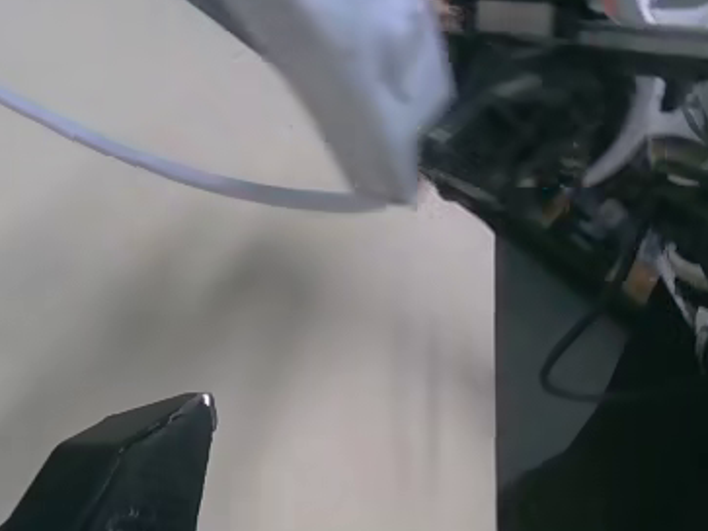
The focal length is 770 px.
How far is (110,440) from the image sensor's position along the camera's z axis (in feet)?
0.246

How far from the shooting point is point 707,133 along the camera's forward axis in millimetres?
277

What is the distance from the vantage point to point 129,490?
0.235ft

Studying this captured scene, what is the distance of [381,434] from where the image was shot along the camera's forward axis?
310 millimetres

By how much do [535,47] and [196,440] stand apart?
129mm

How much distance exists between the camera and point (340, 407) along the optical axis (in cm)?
30.7

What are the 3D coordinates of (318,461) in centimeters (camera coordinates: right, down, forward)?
(-1.3, 7.1, 27.5)

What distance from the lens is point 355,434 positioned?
0.300 metres

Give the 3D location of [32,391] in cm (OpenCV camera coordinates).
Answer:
(-9.3, 3.7, 22.6)

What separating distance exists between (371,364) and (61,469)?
0.914 ft

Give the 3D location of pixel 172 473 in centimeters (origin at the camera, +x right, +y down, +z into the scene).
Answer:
(-2.0, 2.3, 8.3)

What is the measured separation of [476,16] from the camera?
0.191 m

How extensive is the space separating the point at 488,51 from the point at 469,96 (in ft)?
0.065

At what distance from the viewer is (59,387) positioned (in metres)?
0.233

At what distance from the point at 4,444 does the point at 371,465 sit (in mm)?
133

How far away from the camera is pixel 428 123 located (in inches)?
6.25

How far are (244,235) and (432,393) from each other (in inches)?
4.51
